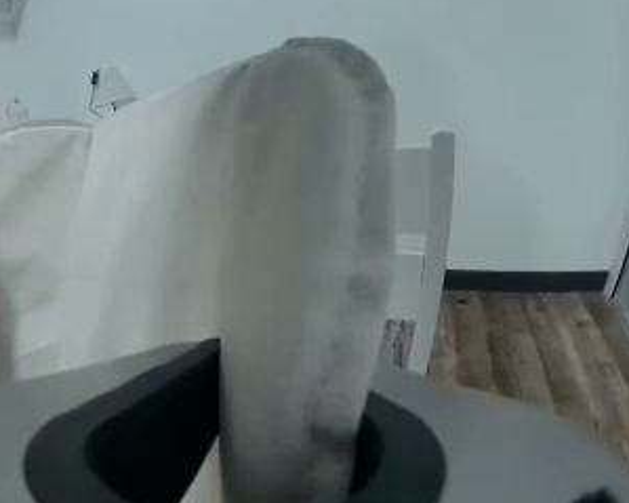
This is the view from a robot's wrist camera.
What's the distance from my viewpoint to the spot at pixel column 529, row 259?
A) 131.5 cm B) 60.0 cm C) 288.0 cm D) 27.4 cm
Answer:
A
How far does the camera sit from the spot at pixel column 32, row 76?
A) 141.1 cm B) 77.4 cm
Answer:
A
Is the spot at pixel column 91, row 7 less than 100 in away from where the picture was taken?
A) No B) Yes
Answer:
B
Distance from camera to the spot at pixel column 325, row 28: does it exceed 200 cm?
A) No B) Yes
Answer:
A
